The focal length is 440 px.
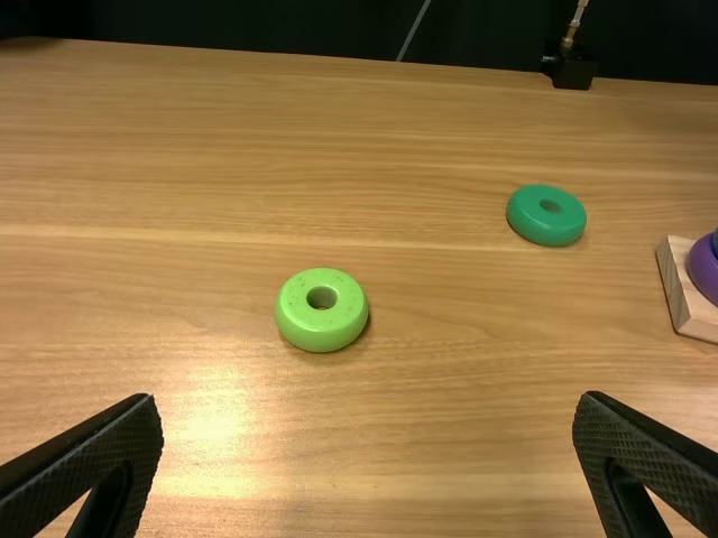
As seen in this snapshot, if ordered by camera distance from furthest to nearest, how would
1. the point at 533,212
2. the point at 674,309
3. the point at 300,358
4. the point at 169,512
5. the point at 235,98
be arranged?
1. the point at 235,98
2. the point at 533,212
3. the point at 674,309
4. the point at 300,358
5. the point at 169,512

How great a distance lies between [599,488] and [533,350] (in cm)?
19.2

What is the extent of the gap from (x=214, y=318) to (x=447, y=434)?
142 mm

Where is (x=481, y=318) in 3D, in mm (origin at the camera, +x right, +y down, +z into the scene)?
(73, 32, 269)

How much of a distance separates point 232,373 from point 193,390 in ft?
0.067

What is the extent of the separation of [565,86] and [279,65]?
35.3cm

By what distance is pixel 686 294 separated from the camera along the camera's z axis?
0.892 feet

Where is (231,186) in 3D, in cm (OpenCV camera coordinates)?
(-10.3, -6.3, 34.5)

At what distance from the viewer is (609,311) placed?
0.281m

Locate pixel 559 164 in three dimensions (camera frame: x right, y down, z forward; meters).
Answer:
(0.184, -0.096, 0.408)

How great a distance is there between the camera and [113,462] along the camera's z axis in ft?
0.220

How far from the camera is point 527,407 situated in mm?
227

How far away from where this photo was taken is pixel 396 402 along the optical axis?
224 mm

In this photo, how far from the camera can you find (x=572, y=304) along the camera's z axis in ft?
0.929

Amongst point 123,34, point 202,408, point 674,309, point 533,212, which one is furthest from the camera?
point 123,34

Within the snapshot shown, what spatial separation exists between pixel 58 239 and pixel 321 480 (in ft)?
0.773

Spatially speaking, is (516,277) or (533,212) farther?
(533,212)

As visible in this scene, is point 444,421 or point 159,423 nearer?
point 159,423

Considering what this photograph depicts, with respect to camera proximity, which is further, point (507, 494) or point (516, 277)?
point (516, 277)

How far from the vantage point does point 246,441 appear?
0.204 meters

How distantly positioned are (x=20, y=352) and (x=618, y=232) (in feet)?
1.322

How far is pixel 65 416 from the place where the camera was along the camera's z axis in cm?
20.5

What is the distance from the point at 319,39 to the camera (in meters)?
0.564
